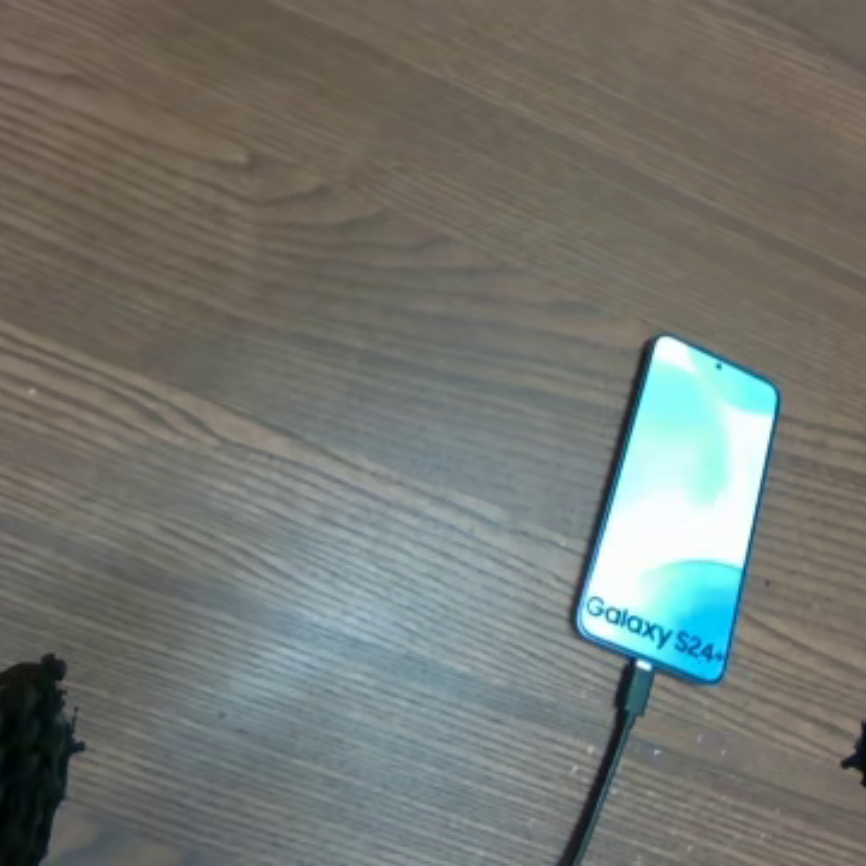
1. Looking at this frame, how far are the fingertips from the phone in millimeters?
282 millimeters
